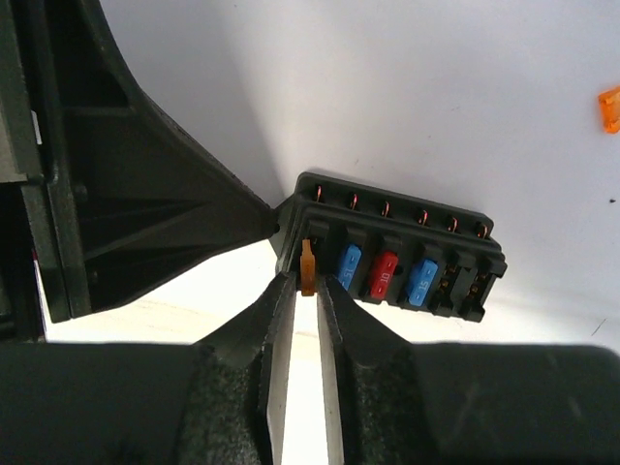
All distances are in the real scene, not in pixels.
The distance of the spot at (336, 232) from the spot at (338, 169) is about 0.033 meters.
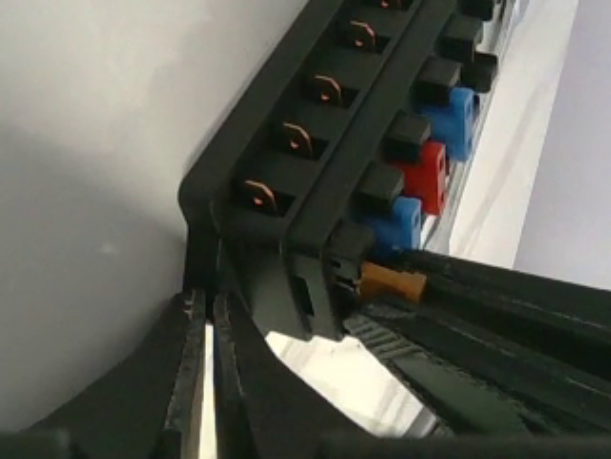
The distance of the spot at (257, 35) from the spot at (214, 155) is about 0.027 meters.
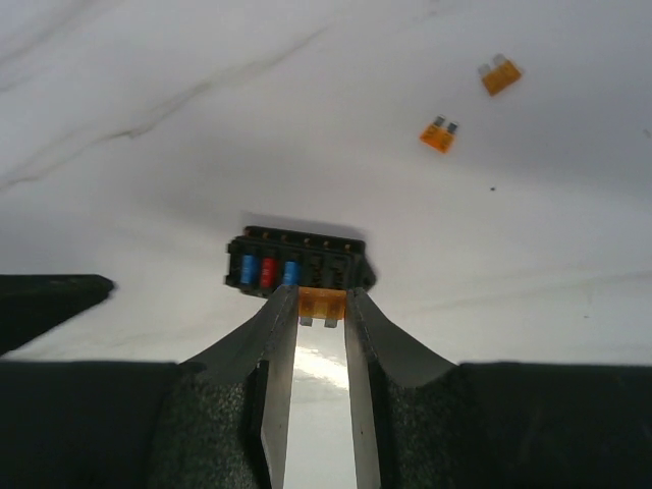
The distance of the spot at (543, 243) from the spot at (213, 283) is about 0.241 meters.
